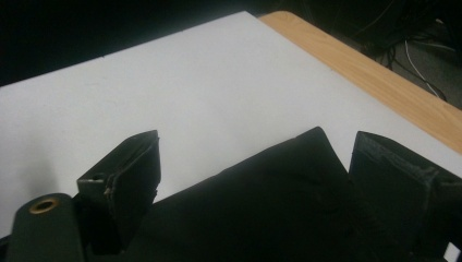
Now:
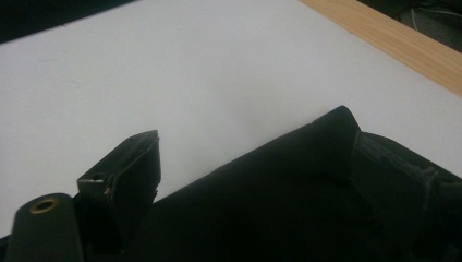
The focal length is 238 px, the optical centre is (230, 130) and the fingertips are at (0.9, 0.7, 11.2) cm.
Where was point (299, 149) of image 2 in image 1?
[284, 156]
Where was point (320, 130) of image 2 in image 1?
[303, 143]
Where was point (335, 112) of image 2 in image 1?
[312, 131]
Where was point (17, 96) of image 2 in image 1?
[70, 112]
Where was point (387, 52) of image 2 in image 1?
[362, 86]
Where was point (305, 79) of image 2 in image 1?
[292, 104]
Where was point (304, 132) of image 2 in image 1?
[290, 144]
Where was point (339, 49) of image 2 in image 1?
[321, 82]
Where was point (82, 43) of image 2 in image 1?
[118, 71]
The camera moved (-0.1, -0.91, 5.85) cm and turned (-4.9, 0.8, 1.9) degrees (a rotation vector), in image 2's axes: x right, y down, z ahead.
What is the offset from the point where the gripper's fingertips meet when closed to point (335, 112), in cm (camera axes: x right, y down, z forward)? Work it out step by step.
In image 1: (312, 131)
Lens distortion: small
Without the rotation = (312, 131) rotated by (4.9, -0.8, -1.9) degrees = (308, 108)
Parallax in x = 308 - 335 = -27 px
Pixels from centre = 308 - 230 = 78 px
Depth = (focal length * move right - pixels from centre * move ahead) / parallax = (238 * (-0.1) - 78 * 5.85) / (-27) = (-23.8 - 456.3) / (-27) = -480.1 / (-27) = 17.8 cm
Right of the camera = (x - centre x) * depth / focal length = (335 - 230) * 17.8 / 238 = 7.9 cm
Down from the camera = (y - centre y) * depth / focal length = (112 - 130) * 17.8 / 238 = -1.3 cm
From the fingertips = (right, down, depth) - fingertips = (7.9, -1.3, 17.8) - (0.9, 0.7, 11.2) = (7.0, -2.0, 6.6) cm
Would the fingertips close on that exact spot? no
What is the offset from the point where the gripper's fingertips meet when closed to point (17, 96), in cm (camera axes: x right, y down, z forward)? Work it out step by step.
In image 1: (70, 112)
Lens distortion: small
Without the rotation = (70, 112) rotated by (4.9, -0.8, -1.9) degrees = (63, 97)
Parallax in x = 63 - 17 = 46 px
Pixels from centre = 63 - 230 = -167 px
Depth = (focal length * move right - pixels from centre * move ahead) / parallax = (238 * (-0.1) - (-167) * 5.85) / 46 = (-23.8 - (-976.95)) / 46 = 953.15 / 46 = 20.7 cm
Right of the camera ≈ -18.7 cm
Down from the camera ≈ -3.0 cm
From the fingertips = (right, down, depth) - fingertips = (-18.7, -3.0, 20.7) - (0.9, 0.7, 11.2) = (-19.6, -3.7, 9.5) cm
Would the fingertips close on that exact spot? no
